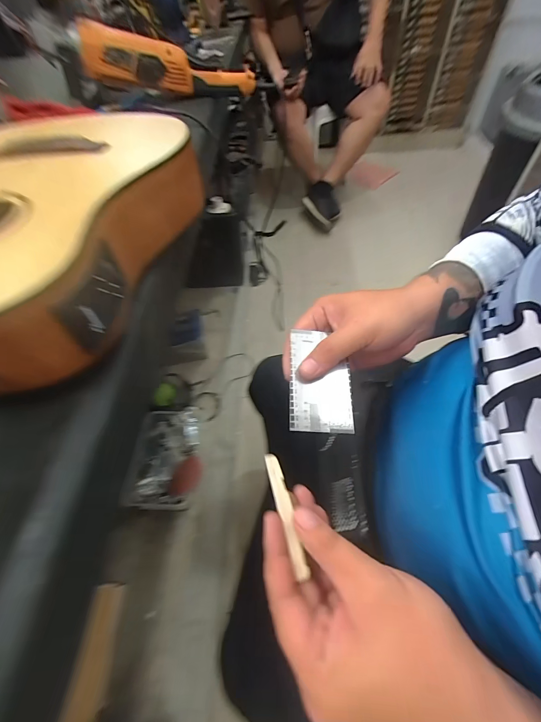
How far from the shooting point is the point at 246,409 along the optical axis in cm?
109.0

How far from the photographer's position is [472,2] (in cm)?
160.8

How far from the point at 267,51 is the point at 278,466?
204.6 centimetres

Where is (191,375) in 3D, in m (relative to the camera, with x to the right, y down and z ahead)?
(-0.302, 0.054, 1.149)

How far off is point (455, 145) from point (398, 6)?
0.922 m

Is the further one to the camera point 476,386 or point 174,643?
point 174,643

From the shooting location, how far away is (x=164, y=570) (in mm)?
810

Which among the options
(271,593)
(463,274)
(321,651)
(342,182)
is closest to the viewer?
(321,651)

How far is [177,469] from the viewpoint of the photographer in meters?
0.889

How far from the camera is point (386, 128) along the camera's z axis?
2039mm

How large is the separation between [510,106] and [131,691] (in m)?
2.103

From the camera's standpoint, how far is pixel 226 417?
1.059 m

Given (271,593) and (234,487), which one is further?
(234,487)

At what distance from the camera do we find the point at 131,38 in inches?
23.50

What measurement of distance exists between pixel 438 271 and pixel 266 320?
40.06 inches

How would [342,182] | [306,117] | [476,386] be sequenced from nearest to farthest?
[476,386], [306,117], [342,182]

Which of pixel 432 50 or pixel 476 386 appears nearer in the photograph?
pixel 476 386

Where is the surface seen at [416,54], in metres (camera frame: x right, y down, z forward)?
(0.868, -1.821, 1.797)

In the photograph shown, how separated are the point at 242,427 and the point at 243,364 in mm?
256

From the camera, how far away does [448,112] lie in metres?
2.024

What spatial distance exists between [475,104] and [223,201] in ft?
6.504

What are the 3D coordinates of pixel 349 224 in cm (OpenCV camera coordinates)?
(45.8, -78.3, 174.2)

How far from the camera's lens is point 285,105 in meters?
1.349
